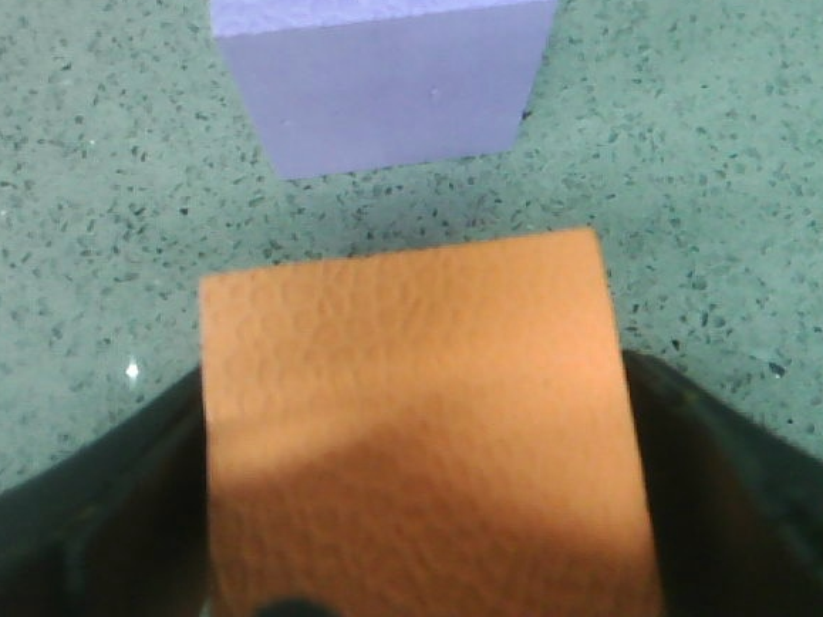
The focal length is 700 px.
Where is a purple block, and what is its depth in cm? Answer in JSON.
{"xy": [377, 49], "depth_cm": 12.6}
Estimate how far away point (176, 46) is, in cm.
18.5
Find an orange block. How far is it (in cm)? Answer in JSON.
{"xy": [424, 447], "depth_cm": 9.0}
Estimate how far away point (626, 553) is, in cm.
8.8
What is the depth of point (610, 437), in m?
0.092
